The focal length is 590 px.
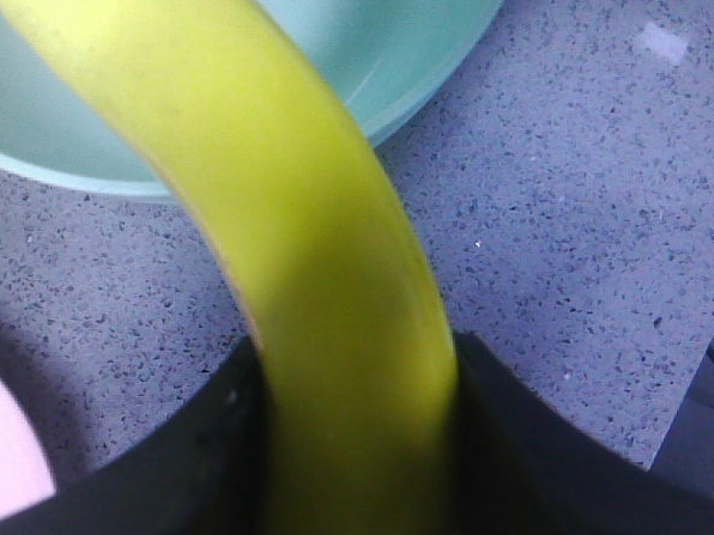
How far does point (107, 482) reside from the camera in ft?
0.227

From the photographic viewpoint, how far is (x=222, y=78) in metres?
0.093

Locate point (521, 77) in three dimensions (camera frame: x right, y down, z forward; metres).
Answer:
(0.069, -0.079, 0.244)

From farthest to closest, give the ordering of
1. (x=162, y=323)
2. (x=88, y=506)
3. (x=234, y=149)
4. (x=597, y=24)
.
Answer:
(x=597, y=24) > (x=162, y=323) > (x=234, y=149) > (x=88, y=506)

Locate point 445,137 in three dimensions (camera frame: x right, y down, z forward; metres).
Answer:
(0.036, -0.053, 0.239)

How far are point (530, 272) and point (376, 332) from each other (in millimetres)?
151

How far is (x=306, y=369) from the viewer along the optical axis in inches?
3.76

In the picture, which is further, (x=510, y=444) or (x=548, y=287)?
(x=548, y=287)

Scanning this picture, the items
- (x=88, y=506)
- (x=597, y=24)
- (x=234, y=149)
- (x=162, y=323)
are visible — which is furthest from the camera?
(x=597, y=24)

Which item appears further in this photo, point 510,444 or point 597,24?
point 597,24

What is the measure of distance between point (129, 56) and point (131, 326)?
150 mm

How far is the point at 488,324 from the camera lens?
22.8 cm

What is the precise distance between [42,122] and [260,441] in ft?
0.429

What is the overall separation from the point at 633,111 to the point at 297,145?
0.650 feet

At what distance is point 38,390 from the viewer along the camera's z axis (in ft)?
0.729

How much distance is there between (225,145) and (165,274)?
0.483ft

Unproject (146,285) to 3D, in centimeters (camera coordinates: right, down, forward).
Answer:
(-8.1, 0.7, 22.9)

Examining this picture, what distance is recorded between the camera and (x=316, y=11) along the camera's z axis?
0.791 feet

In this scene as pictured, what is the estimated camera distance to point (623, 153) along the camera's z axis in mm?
239

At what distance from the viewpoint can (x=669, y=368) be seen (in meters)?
0.226

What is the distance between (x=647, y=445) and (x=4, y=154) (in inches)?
8.89

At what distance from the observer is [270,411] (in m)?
0.099

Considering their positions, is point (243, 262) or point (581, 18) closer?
point (243, 262)
